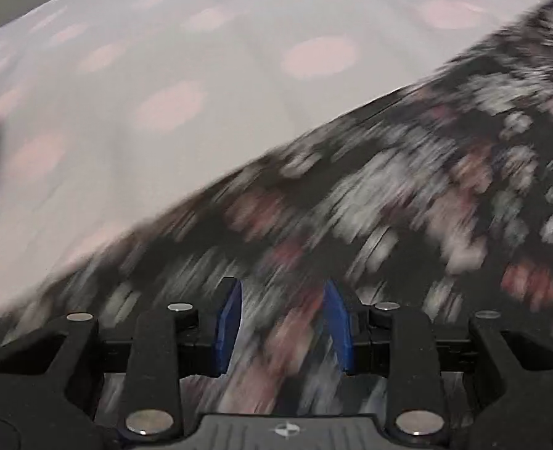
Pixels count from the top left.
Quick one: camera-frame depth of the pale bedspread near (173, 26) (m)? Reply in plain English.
Relative to the camera, the pale bedspread near (173, 26) sits at a depth of 0.520 m.
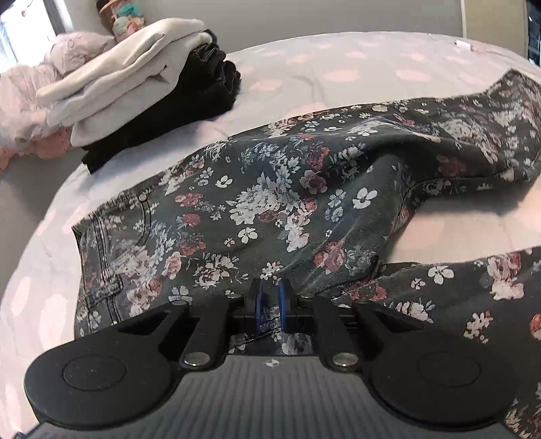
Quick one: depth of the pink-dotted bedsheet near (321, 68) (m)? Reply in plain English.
Relative to the camera, the pink-dotted bedsheet near (321, 68) sits at a depth of 0.441 m.
